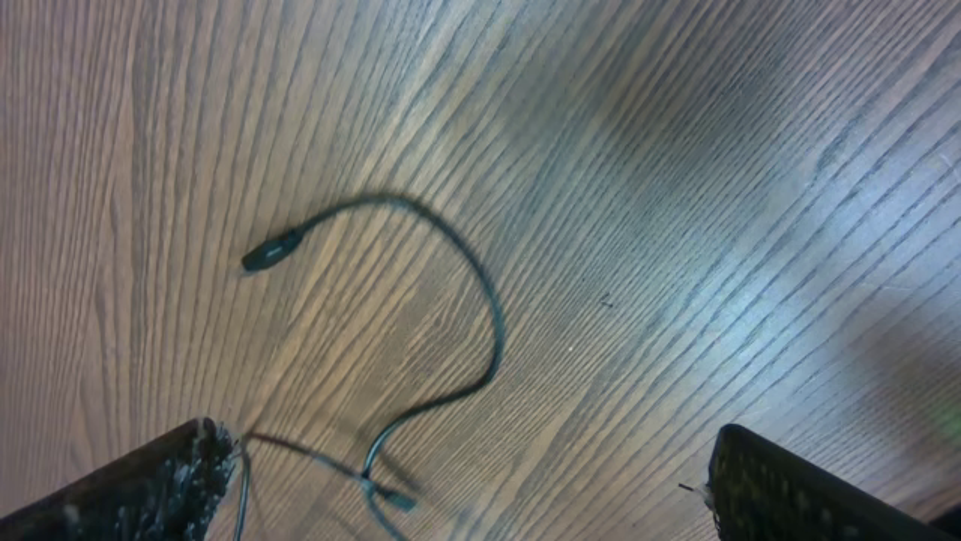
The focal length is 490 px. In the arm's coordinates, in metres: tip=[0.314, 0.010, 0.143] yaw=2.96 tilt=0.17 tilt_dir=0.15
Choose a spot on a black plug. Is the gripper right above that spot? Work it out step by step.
Black plug: at (268, 254)
Where the gripper would land: (530, 192)
Offset right in the picture ≈ -0.145 m
Offset up in the picture ≈ -0.044 m
Picture right, in the arm's axes = (cos(yaw), sin(yaw)) = (cos(2.96), sin(2.96)) = (-0.984, 0.181)
Picture up, in the arm's axes = (-sin(yaw), cos(yaw)) = (-0.181, -0.984)
Move = offset right × picture right + offset up × picture up = -0.145 × (-0.984, 0.181) + (-0.044) × (-0.181, -0.984) = (0.151, 0.017) m
Target = tip + move = (0.314, 0.010) + (0.151, 0.017) = (0.465, 0.027) m
Length of the move = √(0.151² + 0.017²) = 0.152 m
Lined up (within 0.02 m)? 0.152 ≥ 0.02, so no
